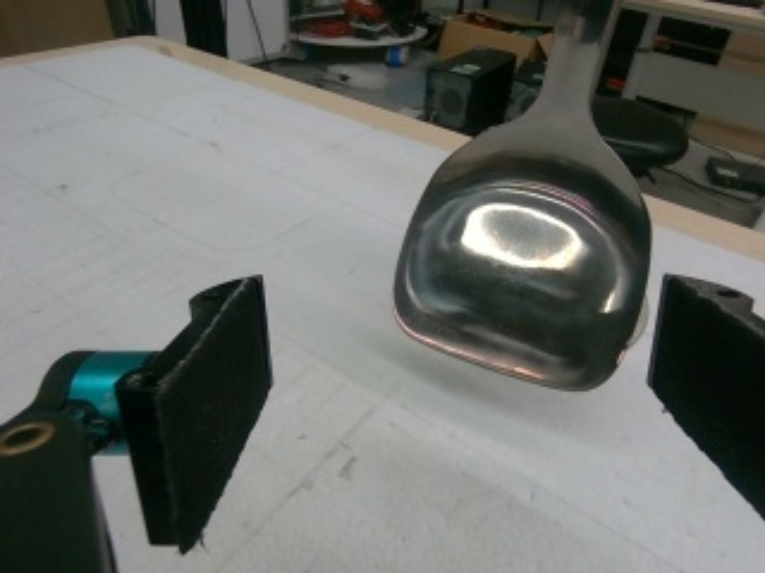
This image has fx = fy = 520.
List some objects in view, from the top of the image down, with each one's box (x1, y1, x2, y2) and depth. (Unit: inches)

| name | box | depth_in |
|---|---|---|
| metal spatula | [394, 0, 650, 389] | 7.4 |
| cardboard box | [437, 10, 552, 64] | 93.3 |
| black stool | [590, 96, 688, 177] | 42.1 |

